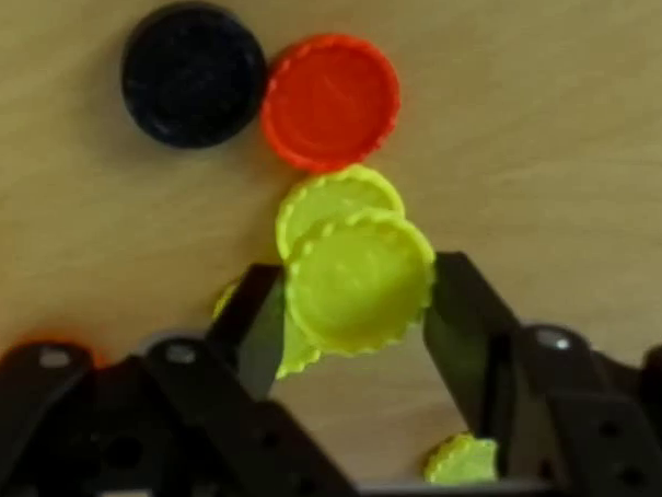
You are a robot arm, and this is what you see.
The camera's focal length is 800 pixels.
The photo places pixel 150,49 at a depth of 0.16 m.
The photo places pixel 416,412 at a depth of 0.26 m.
The photo places pixel 492,237 at a depth of 0.23 m.
The photo places pixel 322,196 at a depth of 0.20 m.
The photo places pixel 104,122 at a depth of 0.18 m.
The photo places pixel 472,377 at a depth of 0.15 m.
The estimated depth of pixel 155,18 from the camera is 0.16 m.
In the real scene, pixel 150,49 and pixel 492,237 are separated by 0.11 m, point to point.
